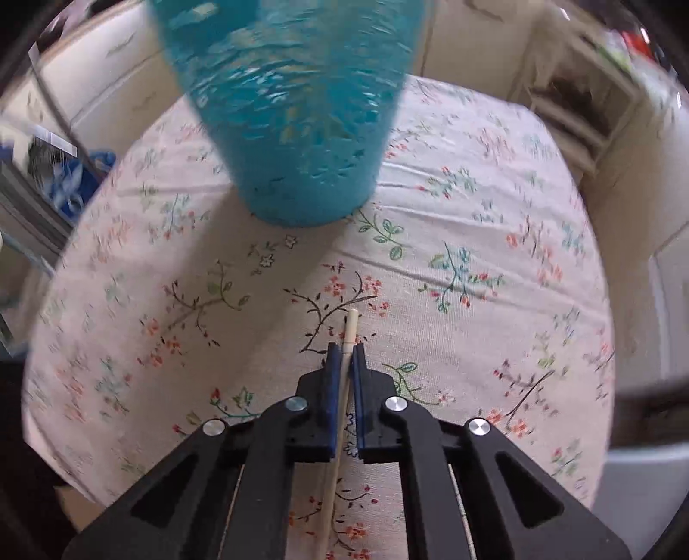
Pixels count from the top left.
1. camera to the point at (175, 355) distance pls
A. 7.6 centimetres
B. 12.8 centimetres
B. 12.8 centimetres
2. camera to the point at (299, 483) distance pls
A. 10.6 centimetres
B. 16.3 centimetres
A. 10.6 centimetres
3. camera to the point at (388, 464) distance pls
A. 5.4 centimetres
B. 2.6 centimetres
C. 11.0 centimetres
C. 11.0 centimetres
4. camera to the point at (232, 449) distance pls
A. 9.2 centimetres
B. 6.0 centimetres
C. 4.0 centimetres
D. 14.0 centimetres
B. 6.0 centimetres
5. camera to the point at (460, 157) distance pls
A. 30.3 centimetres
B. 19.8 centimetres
B. 19.8 centimetres
